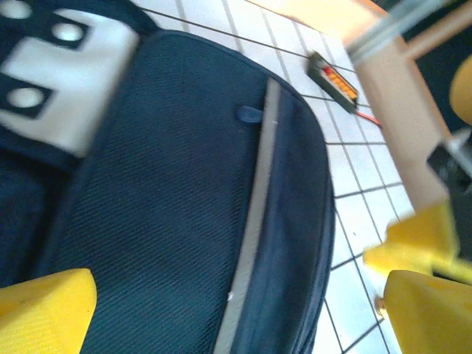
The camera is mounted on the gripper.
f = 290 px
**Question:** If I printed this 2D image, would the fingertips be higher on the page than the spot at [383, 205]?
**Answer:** no

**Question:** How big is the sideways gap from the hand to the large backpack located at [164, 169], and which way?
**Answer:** 0.046 metres left

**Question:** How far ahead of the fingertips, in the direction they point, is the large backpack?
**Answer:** 0.100 metres

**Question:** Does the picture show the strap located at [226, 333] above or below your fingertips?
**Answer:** below

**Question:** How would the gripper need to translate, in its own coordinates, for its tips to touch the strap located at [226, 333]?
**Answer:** 0.007 metres left, 0.093 metres down and 0.049 metres forward

